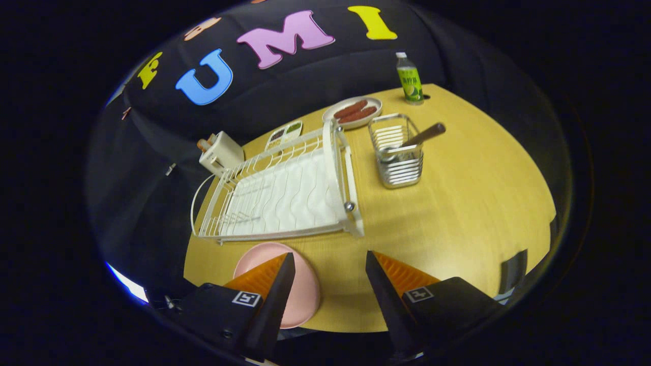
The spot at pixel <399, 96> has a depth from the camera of 0.47m.
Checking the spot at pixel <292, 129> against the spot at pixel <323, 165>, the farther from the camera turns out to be the spot at pixel <292, 129>.
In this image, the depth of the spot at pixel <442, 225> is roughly 0.19m.
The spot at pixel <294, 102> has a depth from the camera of 0.63m.
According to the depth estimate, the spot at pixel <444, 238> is 0.18m from the camera.
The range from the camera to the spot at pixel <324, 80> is 0.55m.
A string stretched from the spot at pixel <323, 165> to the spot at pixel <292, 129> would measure 0.32m.
